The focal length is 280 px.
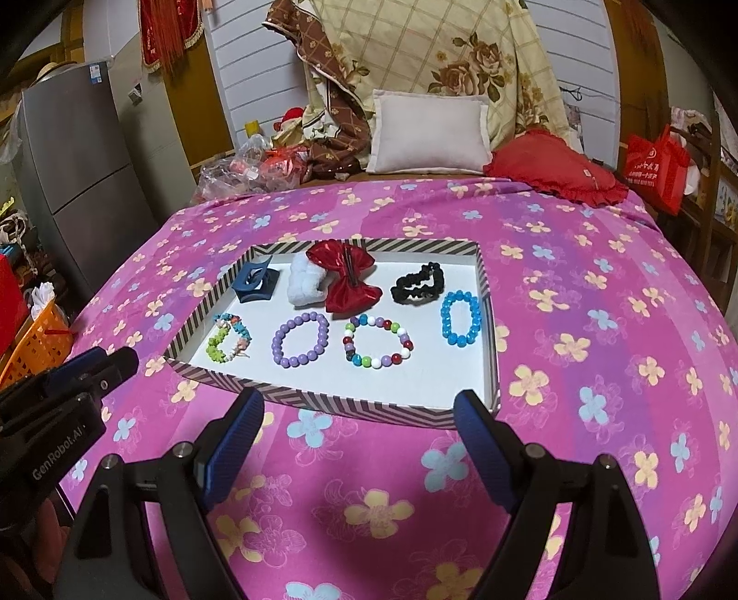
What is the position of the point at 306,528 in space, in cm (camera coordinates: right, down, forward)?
(-3.5, 15.2, 15.8)

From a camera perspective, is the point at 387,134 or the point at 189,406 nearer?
the point at 189,406

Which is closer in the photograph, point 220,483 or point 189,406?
point 220,483

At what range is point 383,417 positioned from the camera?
203 millimetres

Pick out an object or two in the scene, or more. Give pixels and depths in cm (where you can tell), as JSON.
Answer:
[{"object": "plaid quilt", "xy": [438, 50]}, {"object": "pale pillow", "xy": [428, 134], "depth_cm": 74.3}, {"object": "red cushion", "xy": [553, 170], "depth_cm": 50.2}]

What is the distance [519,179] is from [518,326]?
0.522 metres

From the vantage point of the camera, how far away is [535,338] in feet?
0.798

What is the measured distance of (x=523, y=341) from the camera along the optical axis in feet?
0.803

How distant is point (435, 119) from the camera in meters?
0.742

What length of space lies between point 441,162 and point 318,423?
822 mm

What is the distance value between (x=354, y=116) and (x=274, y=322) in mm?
867

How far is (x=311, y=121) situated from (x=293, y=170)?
0.227 m

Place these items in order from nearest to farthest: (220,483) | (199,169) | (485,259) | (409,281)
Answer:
(220,483) → (409,281) → (485,259) → (199,169)

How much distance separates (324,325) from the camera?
0.300m

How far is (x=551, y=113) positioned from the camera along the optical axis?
592 mm

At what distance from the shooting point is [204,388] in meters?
0.268

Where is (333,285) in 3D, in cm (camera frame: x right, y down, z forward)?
(-2.5, -3.4, 30.9)

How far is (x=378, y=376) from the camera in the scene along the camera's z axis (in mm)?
248
